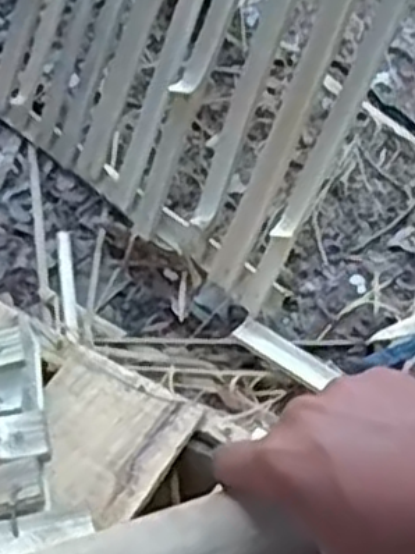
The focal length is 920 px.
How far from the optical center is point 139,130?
1045 millimetres

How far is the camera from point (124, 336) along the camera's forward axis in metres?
0.970

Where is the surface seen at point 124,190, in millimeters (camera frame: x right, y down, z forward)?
(-92, -95, 1041)

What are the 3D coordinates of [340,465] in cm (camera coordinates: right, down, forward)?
(5.2, 7.4, 35.5)

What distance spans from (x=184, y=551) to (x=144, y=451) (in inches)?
5.69

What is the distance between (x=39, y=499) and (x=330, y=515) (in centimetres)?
17.9

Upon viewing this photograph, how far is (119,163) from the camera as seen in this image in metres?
1.056

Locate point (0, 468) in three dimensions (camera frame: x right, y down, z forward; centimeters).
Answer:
(-10.8, 10.1, 47.8)

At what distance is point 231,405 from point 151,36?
0.404 m

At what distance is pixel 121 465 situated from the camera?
1.678 feet

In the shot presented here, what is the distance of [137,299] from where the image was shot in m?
0.994

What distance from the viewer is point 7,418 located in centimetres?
49.7

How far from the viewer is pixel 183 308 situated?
3.204ft

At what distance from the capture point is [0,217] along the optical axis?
3.525 ft

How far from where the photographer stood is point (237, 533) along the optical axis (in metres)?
0.384
